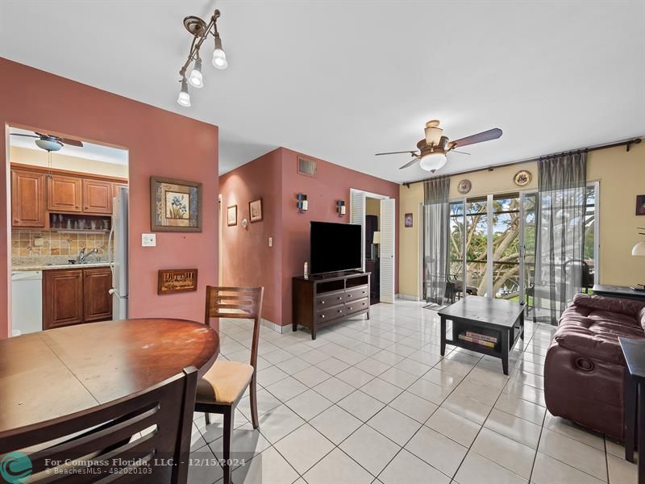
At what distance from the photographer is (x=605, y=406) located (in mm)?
1673

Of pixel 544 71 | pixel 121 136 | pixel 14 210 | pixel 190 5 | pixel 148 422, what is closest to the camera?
pixel 148 422

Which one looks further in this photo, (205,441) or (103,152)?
(103,152)

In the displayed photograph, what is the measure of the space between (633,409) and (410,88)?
2.58 metres

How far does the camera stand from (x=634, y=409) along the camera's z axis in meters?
1.38

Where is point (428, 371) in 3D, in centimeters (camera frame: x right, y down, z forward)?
(106, 129, 258)

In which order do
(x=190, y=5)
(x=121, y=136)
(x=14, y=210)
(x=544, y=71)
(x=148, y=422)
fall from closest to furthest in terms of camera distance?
(x=148, y=422) < (x=190, y=5) < (x=544, y=71) < (x=121, y=136) < (x=14, y=210)

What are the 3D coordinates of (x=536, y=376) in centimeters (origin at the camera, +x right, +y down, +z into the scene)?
(206, 129, 249)

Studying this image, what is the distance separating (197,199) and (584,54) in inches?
140

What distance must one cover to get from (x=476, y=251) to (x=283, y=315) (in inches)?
155

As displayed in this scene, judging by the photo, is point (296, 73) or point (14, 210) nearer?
point (296, 73)

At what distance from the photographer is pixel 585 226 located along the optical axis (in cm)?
379

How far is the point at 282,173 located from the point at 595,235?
4559mm

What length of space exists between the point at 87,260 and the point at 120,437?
519cm

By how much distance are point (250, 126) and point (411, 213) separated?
3974 mm

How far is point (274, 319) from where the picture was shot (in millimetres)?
3789

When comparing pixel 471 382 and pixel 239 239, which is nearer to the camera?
pixel 471 382

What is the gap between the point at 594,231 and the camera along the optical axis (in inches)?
147

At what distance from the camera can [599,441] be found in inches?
66.8

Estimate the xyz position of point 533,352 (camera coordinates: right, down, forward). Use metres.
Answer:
(2.46, 1.29, 3.03)

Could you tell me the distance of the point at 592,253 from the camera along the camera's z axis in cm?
376

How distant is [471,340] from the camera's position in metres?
2.76

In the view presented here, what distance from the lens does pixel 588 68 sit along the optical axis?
80.0 inches
